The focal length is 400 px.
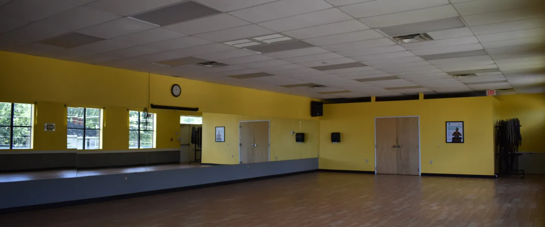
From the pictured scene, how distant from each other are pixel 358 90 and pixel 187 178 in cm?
552

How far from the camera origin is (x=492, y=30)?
5.25 meters

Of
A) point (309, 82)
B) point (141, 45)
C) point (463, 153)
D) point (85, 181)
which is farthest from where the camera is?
point (463, 153)

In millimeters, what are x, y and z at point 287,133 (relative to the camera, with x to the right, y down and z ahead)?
(481, 640, 12984)

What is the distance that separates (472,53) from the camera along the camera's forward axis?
21.8ft

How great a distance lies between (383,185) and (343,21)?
6.39 m

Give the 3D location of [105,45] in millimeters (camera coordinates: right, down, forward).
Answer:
(-2481, -1014, 5988)

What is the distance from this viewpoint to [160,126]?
8891 mm

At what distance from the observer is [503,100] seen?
13.4 metres

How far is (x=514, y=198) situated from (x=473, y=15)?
5006 mm

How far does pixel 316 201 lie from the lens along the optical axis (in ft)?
25.4

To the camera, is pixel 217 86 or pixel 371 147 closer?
pixel 217 86

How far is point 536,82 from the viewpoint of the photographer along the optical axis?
33.9 ft

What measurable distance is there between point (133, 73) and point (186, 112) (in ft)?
5.26

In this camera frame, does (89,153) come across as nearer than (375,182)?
Yes

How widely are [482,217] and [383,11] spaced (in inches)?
147

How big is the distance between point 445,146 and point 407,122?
1353 mm

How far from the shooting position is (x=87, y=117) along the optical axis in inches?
301

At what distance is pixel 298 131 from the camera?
44.4 ft

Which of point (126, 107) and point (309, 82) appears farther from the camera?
point (309, 82)

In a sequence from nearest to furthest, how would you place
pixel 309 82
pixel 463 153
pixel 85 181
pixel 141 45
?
pixel 141 45 < pixel 85 181 < pixel 309 82 < pixel 463 153

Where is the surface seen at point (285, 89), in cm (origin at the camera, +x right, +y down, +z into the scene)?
(38, -68, 1146)

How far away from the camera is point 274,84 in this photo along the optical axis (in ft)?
34.2
